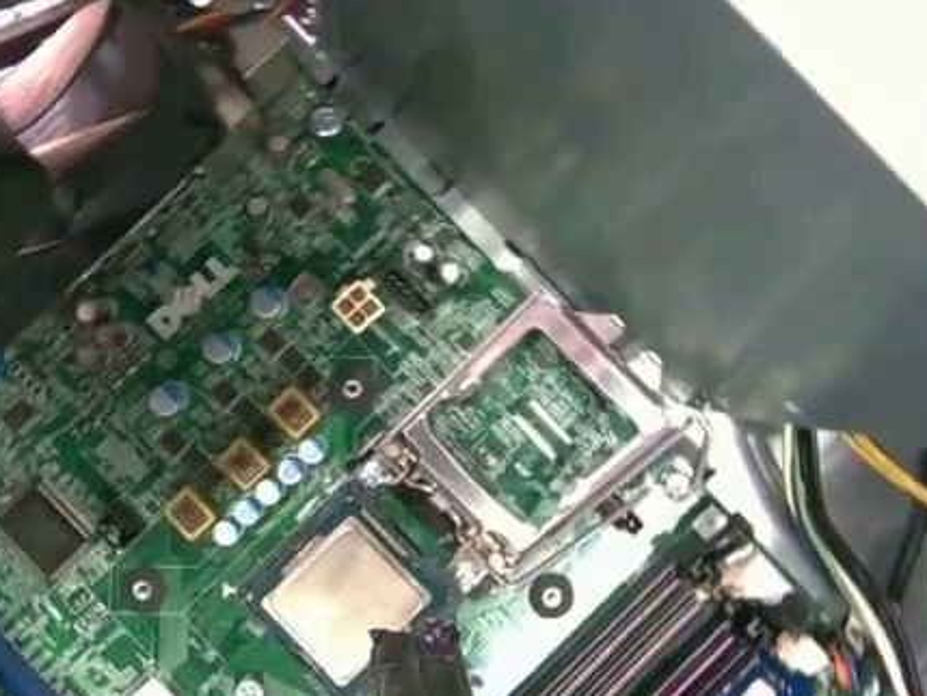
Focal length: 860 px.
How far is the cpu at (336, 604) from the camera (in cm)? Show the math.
Physical size ~ 3.4 cm
Endpoints: (297, 644), (390, 551)
Apparent size = sqrt((390 - 297)**2 + (644 - 551)**2) = 132 px
Distance from the camera = focal length * physical size / apparent size = 860 * 3.4 / 132 = 22.2 cm
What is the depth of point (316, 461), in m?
0.214
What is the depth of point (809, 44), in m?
0.085
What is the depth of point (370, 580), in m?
0.215
